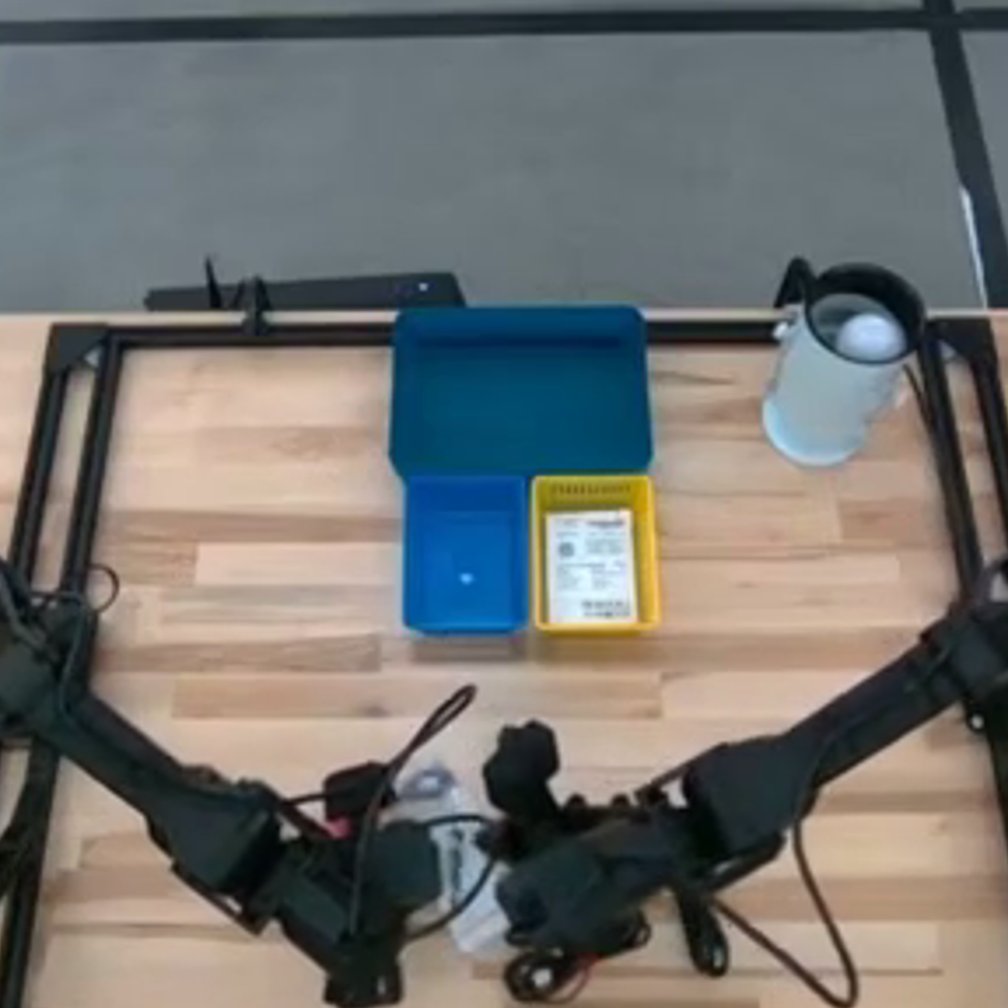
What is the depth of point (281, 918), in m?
0.76
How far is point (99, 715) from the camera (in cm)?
68.1
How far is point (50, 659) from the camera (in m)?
0.66
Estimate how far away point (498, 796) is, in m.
0.81
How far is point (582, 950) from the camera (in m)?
0.78
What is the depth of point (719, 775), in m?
0.73
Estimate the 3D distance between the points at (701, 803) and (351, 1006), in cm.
32.1
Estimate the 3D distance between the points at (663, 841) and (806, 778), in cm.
10.3
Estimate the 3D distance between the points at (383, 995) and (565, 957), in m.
0.15
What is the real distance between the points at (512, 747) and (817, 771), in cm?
22.5
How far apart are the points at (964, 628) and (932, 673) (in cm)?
3.3
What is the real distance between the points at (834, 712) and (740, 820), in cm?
9.5
